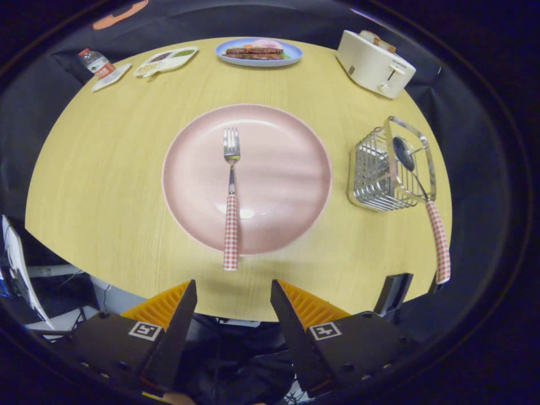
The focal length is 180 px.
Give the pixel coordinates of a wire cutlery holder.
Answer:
(376, 174)

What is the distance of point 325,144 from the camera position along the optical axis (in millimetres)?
234

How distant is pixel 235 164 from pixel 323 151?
0.11 meters

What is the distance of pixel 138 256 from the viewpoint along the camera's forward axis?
0.19 meters

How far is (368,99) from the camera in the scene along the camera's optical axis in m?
0.27

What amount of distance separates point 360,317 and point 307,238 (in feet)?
0.47

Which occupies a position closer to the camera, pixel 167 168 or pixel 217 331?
pixel 167 168

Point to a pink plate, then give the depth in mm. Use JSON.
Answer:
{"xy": [285, 169], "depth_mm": 215}

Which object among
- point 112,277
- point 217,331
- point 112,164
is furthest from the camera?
point 217,331

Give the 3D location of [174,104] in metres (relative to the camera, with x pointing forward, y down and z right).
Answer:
(0.232, -0.194, -0.152)

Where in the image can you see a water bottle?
[95, 62]

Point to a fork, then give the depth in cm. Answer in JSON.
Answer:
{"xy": [231, 197], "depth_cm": 19.0}

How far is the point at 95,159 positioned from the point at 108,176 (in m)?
0.07

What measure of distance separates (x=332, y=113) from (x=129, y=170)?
33.3 cm

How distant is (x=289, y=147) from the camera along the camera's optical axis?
0.22 m

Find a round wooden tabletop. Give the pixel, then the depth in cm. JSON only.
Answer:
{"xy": [111, 169], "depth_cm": 20.2}

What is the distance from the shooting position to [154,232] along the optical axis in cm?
19.5

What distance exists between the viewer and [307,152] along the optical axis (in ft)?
0.71

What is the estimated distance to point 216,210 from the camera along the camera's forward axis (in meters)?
0.20

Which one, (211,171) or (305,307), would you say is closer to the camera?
(305,307)

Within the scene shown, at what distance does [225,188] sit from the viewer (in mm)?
206

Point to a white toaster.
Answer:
(373, 64)

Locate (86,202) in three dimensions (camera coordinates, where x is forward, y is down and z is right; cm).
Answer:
(18.6, -0.2, -30.7)
